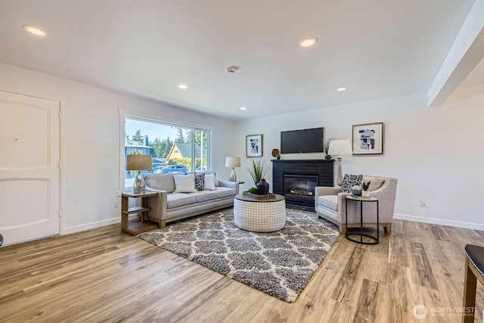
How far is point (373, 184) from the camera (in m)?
3.42
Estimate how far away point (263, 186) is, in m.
3.45
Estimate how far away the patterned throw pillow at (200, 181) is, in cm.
455.5
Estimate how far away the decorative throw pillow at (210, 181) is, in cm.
464.1
